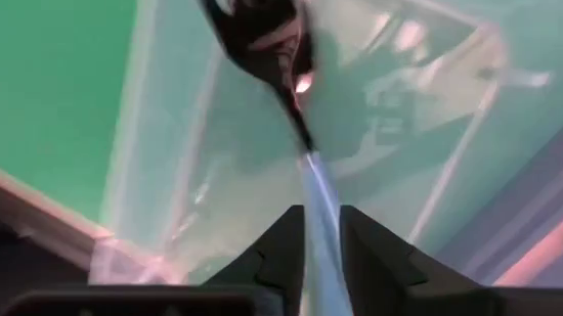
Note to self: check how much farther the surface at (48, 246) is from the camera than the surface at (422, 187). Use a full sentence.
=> The additional distance from the camera to the surface at (48, 246), beyond the surface at (422, 187), is 2.8 centimetres.
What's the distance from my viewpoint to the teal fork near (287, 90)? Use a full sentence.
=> The distance from the camera to the teal fork near (287, 90) comes out to 14.0 centimetres.
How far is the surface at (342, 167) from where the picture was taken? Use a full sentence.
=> The surface at (342, 167) has a depth from the camera of 16.2 centimetres.
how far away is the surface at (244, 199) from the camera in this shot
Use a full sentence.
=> From the look of it, the surface at (244, 199) is 17.2 centimetres from the camera.
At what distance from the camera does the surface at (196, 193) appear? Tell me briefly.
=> The surface at (196, 193) is at a depth of 17.3 centimetres.
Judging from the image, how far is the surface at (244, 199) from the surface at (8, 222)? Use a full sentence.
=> Between the surface at (244, 199) and the surface at (8, 222), the distance is 13.3 centimetres.
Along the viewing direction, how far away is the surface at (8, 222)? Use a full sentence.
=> In this image, the depth of the surface at (8, 222) is roughly 18.6 centimetres.
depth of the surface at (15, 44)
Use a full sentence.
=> The photo places the surface at (15, 44) at a depth of 15.2 centimetres.
